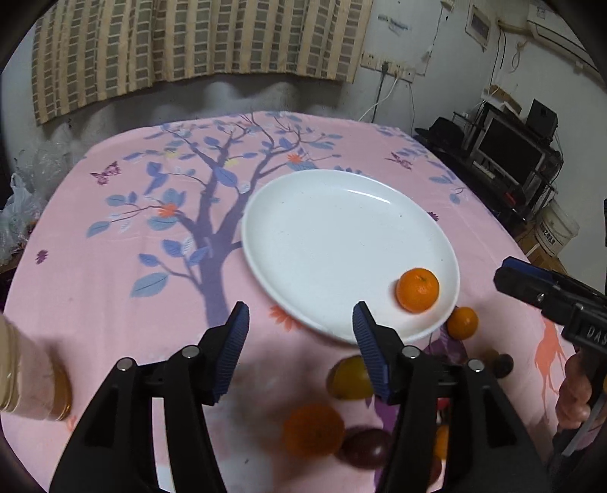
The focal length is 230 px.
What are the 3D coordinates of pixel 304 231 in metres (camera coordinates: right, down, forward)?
(0.005, -0.021, 0.276)

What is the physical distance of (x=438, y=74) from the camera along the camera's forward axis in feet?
2.892

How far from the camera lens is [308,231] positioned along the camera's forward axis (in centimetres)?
27.8

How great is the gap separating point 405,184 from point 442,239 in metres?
0.181

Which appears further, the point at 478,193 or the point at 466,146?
the point at 466,146

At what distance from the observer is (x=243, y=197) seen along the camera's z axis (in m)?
0.307

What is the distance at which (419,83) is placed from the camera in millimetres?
929

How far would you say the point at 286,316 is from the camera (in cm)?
19.8

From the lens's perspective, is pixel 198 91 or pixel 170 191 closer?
pixel 170 191

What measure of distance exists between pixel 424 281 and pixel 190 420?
8.54 inches

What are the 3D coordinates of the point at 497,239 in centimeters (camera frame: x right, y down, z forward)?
(38.5, -2.0, 33.6)

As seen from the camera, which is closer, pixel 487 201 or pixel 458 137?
pixel 487 201

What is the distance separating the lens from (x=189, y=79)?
2.198ft

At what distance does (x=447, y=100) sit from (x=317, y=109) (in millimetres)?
866

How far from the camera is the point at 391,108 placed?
1.019 metres

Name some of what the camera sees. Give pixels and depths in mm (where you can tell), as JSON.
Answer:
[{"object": "screen", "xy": [508, 152]}, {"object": "jar", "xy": [30, 379]}, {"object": "yellowish fruit", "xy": [349, 377], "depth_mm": 149}]

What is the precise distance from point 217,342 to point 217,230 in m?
0.192

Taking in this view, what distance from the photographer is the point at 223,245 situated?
24.2cm
